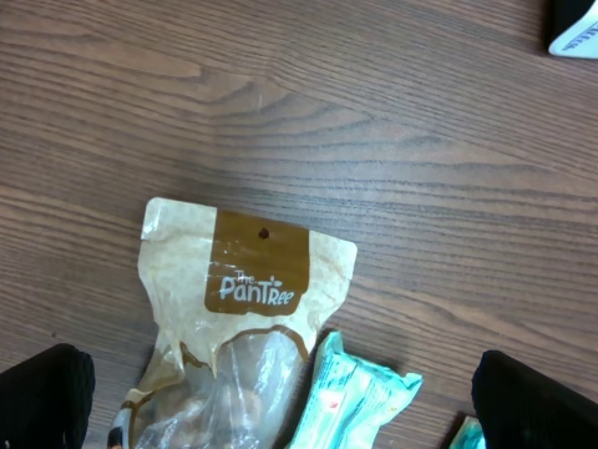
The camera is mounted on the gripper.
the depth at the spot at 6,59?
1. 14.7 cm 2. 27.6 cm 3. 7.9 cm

2

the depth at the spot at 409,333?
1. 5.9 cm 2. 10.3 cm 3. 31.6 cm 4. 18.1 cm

3

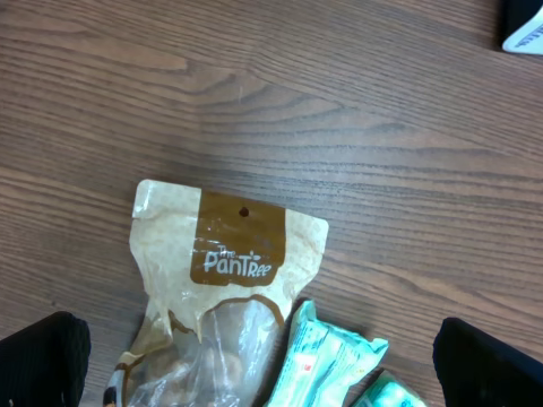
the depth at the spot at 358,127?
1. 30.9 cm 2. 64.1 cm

1

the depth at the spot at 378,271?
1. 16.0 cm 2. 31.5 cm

2

